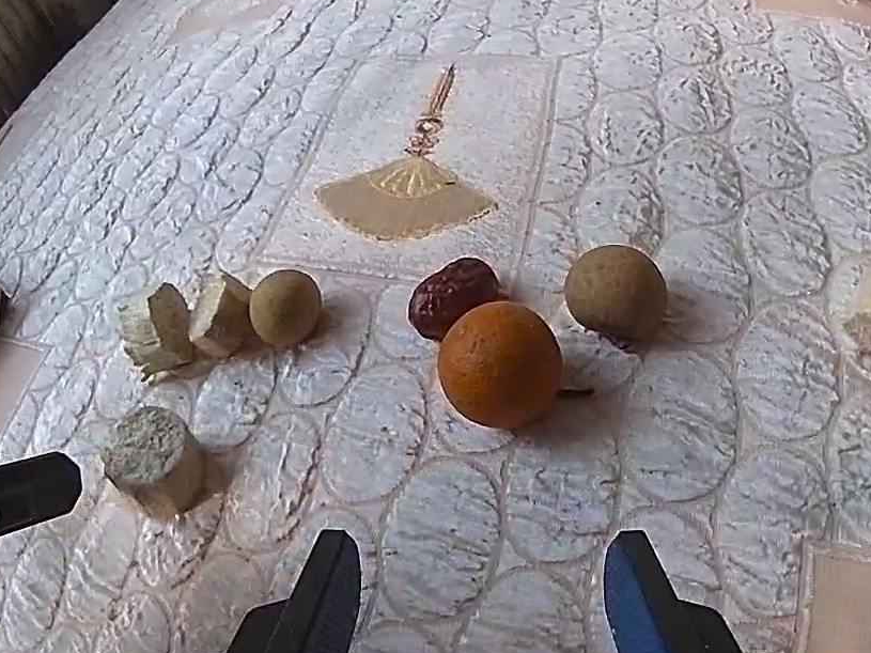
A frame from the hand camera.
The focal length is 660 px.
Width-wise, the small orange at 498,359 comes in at 3.1 centimeters.
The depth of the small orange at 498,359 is 16.1 centimeters.
